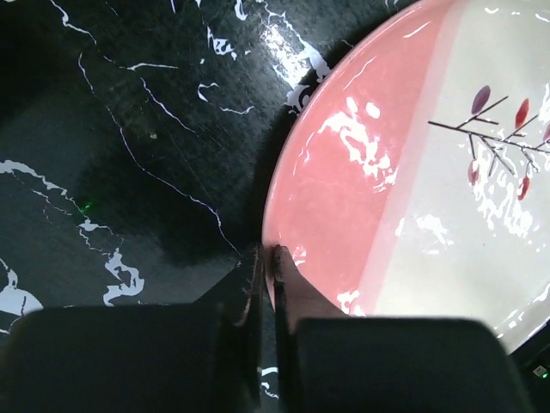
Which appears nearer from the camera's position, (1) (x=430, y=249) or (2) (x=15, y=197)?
(2) (x=15, y=197)

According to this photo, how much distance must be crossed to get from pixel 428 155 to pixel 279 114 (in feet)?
0.234

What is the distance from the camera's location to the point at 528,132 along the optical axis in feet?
0.532

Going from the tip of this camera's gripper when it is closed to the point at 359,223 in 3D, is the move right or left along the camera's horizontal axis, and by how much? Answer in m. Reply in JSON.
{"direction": "right", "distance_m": 0.041}

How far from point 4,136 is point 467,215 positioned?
20.4cm

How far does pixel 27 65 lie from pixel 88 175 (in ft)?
0.133

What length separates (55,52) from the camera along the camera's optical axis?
0.113m

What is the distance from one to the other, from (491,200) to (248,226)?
0.126 metres

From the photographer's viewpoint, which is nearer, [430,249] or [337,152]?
[337,152]

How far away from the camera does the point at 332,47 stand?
0.135 metres

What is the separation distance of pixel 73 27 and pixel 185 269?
10.1 centimetres

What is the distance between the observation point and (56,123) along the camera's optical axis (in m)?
0.120

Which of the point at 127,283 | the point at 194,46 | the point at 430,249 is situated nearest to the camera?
the point at 194,46

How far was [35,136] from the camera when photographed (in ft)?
0.393

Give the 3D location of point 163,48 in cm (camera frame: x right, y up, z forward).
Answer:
(-4.1, 5.8, 12.1)

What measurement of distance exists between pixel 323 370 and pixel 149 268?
0.414 ft

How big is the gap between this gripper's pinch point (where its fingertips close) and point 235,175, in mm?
38

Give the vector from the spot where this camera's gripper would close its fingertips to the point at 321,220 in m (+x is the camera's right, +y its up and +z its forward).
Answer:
(0.022, 0.014, 0.002)

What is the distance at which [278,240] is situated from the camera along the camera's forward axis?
0.148 meters

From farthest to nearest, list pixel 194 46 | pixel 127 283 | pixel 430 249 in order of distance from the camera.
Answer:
pixel 430 249
pixel 127 283
pixel 194 46

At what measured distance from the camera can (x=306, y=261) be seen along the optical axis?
15.6cm

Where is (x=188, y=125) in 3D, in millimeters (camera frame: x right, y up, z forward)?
(-34, 33, 132)

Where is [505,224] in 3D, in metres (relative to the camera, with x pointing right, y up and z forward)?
(0.124, -0.008, 0.180)

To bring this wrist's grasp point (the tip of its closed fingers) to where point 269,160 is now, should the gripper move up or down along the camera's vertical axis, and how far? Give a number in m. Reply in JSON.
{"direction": "up", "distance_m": 0.040}

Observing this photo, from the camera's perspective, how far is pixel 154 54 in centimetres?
12.0

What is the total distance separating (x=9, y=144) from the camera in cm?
11.9

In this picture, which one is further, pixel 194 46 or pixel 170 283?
pixel 170 283
